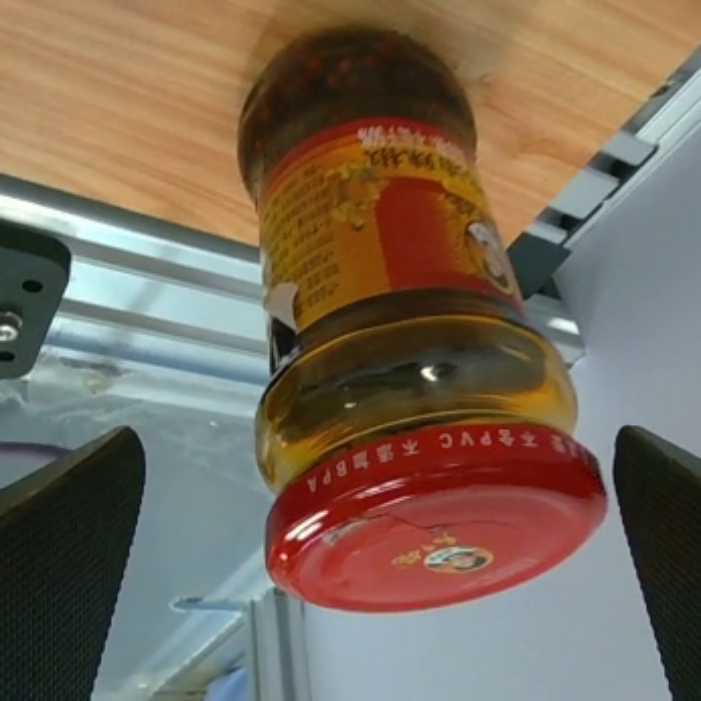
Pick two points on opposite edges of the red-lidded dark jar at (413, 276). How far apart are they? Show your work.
Physical size ≈ 14.4 cm
Edges: (391, 32), (443, 605)
Size in the image = √((443 - 391)² + (605 - 32)²) = 575 px
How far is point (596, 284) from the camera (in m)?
0.351
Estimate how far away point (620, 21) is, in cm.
22.1
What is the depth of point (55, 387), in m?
0.306
